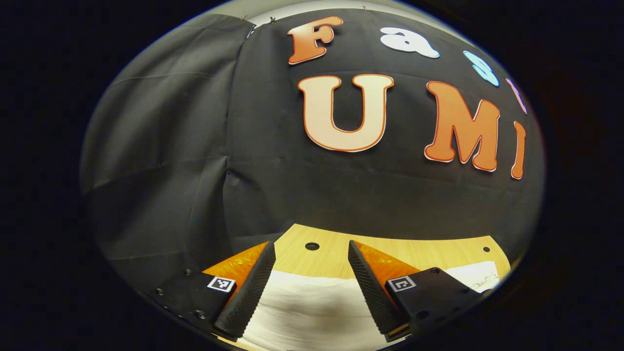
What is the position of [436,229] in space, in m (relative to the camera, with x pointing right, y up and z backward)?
(0.495, -0.228, -0.439)

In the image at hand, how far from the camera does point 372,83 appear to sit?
403 mm

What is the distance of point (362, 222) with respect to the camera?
571mm

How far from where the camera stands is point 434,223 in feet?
1.436

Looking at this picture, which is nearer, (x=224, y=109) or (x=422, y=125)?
(x=422, y=125)

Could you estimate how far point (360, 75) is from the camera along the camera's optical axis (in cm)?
40.9

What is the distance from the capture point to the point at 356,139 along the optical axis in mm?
490

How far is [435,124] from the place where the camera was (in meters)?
0.349

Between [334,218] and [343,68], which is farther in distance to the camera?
[334,218]

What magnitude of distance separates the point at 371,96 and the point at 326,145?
0.252 m

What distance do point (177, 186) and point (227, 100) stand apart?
45.3 cm

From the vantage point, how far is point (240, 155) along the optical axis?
57.8cm

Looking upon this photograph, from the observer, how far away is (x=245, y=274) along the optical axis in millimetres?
81

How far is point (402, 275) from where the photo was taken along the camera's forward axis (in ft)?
0.234

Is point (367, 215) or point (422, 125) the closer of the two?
point (422, 125)

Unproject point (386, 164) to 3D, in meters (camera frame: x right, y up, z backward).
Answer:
(0.245, 0.053, -0.469)

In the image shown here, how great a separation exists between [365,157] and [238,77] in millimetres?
665

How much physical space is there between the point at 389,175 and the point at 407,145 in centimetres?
13.0

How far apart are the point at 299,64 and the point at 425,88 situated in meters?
0.506

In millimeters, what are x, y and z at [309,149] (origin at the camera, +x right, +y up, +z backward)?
(-7, 122, -572)

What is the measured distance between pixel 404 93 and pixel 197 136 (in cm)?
76.4
